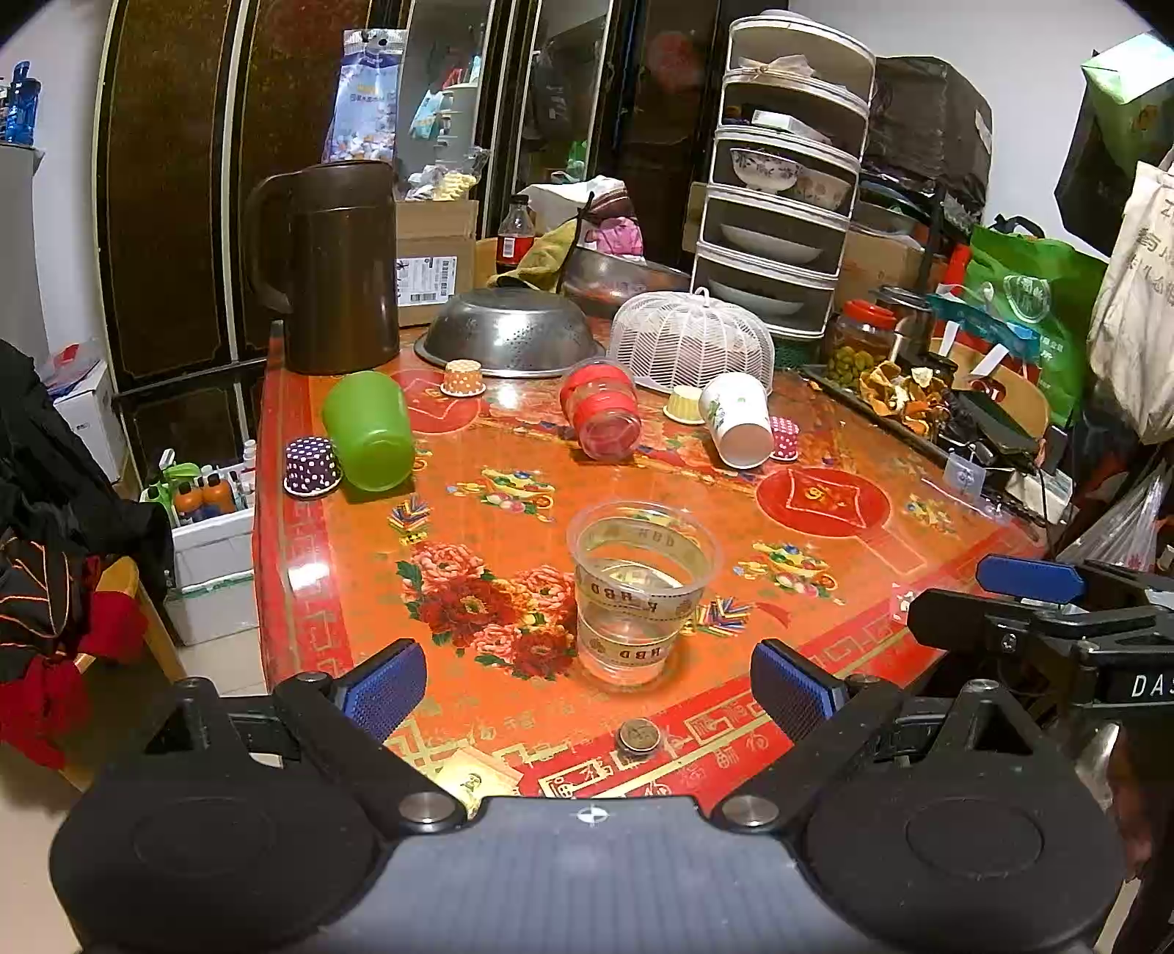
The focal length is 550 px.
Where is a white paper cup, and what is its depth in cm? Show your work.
Position in the image: (737, 430)
Opposite edges: (705, 425), (768, 416)
Span in pixels = √((768 - 705)² + (425 - 416)²) = 64 px
Real span ≈ 6.0 cm
Distance from the camera = focal length · real span / span in pixels = 550 · 6.0 / 64 = 51.6 cm
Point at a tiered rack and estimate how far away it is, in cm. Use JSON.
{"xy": [785, 183], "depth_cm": 64.6}
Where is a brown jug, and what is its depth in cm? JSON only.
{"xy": [330, 265], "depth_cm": 53.1}
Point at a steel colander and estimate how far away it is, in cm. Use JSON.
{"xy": [507, 340], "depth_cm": 63.0}
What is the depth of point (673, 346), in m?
0.61
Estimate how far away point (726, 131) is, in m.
0.65
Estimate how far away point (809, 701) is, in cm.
10.7
